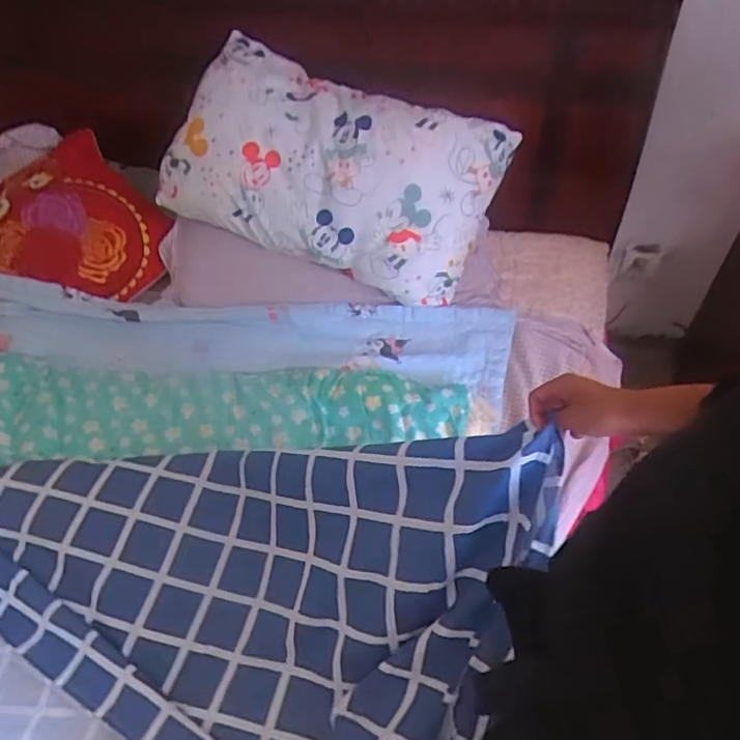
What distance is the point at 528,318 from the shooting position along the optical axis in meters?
1.17

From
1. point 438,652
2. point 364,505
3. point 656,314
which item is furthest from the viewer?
point 656,314

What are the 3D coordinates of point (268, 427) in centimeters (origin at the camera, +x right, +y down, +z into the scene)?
(-17.5, 10.0, 103.5)

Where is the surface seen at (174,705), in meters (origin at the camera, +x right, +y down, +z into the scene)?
(-0.255, 0.437, 0.779)

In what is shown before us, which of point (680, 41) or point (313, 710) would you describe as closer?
point (313, 710)

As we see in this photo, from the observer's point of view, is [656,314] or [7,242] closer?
[7,242]

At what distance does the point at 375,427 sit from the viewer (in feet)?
3.33

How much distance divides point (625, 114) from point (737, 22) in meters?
0.21

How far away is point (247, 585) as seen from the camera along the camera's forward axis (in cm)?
87.5

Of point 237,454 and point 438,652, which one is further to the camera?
point 237,454

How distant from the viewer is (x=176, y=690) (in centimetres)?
79.4

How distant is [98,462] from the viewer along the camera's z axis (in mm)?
979

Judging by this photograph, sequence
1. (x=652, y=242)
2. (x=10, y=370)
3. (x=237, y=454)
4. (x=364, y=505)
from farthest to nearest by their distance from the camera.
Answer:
(x=652, y=242)
(x=10, y=370)
(x=237, y=454)
(x=364, y=505)

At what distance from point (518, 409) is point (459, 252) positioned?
0.33 metres

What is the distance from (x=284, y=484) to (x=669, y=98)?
97.0 centimetres

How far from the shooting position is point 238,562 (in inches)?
35.28

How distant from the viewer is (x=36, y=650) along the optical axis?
0.83 meters

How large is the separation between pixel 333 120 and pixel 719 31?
67.8 centimetres

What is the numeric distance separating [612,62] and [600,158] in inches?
6.59

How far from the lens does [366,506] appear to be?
77.2 centimetres

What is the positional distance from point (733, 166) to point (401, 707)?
4.027ft

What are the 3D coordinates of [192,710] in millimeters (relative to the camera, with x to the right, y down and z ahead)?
(-231, 443, 778)

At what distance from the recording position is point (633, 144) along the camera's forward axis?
1134mm
